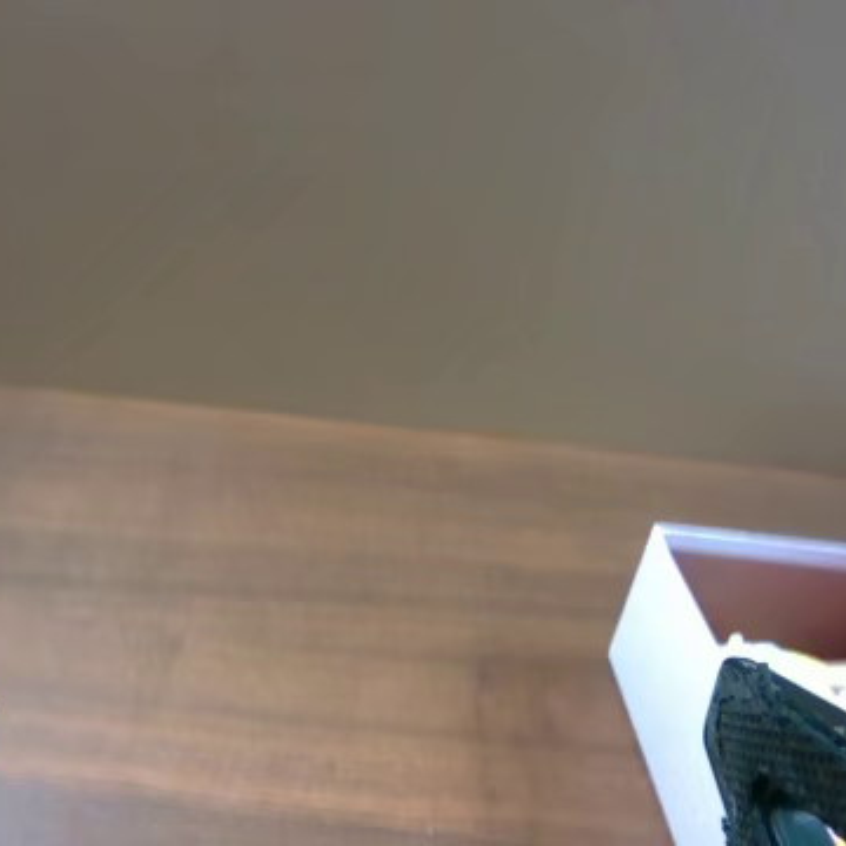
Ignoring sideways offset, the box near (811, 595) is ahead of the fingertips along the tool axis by 25.9 centimeters.
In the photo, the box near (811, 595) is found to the right of the gripper.
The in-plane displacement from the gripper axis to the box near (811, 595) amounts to 25.3 centimeters right and 19.3 centimeters down.
